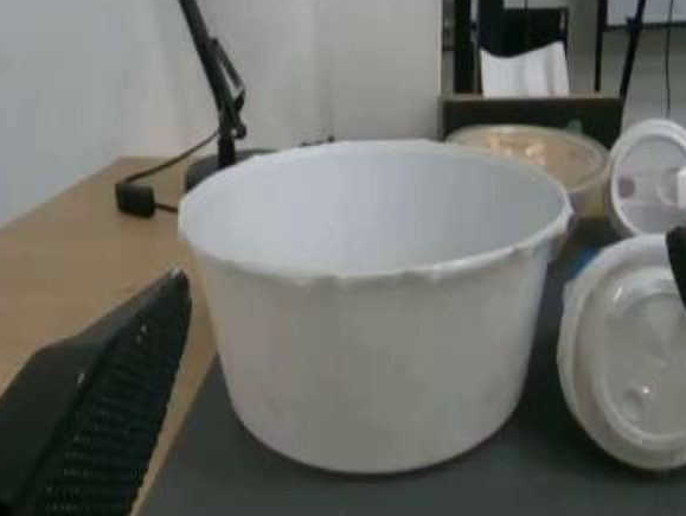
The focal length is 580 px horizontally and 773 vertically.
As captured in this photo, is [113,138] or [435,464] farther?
[113,138]

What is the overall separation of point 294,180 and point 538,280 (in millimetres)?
206

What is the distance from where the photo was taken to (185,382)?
1.237ft

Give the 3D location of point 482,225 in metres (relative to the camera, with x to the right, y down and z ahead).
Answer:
(0.101, -0.017, 0.410)

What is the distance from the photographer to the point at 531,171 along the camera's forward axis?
1.210ft

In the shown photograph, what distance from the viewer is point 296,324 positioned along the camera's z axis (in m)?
0.263

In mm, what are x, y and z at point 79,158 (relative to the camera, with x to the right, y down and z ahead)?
(-404, -116, 909)

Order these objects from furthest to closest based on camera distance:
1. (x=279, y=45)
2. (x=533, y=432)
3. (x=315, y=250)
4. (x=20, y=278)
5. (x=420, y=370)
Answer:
(x=279, y=45) > (x=20, y=278) > (x=315, y=250) > (x=533, y=432) > (x=420, y=370)

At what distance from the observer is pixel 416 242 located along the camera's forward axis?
448 millimetres

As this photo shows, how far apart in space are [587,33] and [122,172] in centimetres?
234.8

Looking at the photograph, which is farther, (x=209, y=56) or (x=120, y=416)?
(x=209, y=56)

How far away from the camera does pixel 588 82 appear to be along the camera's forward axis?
2.618m

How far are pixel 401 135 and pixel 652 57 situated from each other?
7.984 ft

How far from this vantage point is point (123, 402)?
3.63 inches

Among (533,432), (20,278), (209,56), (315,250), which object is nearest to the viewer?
(533,432)

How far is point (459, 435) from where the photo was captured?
287mm

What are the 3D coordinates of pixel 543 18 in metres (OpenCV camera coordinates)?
(0.927, -0.826, 2.574)

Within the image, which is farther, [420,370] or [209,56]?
[209,56]

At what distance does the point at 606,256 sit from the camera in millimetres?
268

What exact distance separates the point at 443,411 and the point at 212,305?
4.80 inches

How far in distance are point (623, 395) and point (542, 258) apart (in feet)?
0.201

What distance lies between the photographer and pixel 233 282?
271 mm

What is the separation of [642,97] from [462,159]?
2.760 m
